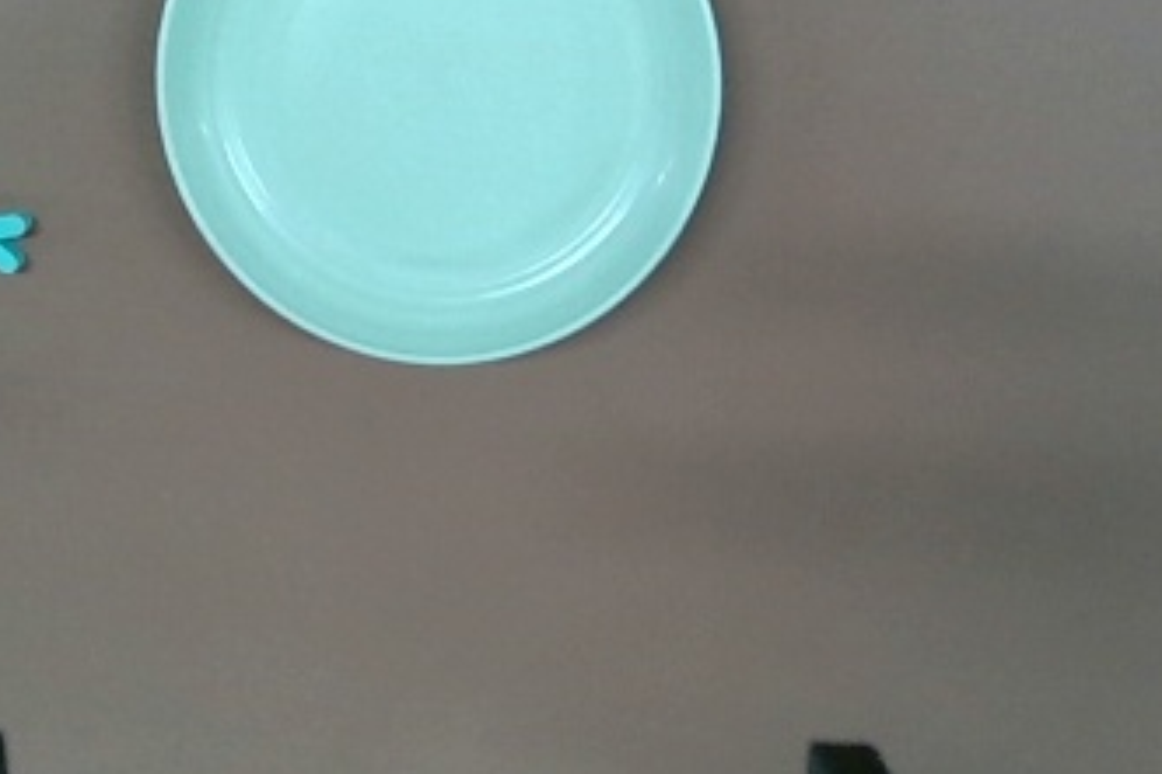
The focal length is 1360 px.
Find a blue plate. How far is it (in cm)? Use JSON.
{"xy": [442, 36], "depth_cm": 49.1}
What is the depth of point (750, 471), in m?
0.54
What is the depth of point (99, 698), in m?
0.57
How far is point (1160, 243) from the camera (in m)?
0.51
